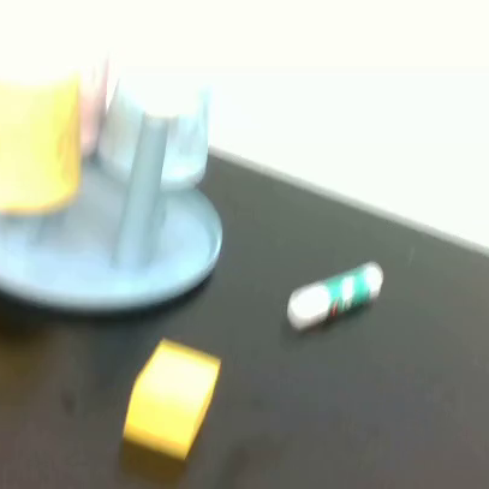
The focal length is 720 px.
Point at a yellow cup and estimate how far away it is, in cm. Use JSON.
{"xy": [12, 138], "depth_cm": 38.6}
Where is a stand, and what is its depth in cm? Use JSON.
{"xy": [176, 262], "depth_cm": 47.3}
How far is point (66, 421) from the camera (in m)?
0.354
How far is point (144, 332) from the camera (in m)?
0.418
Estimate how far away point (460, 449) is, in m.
0.411
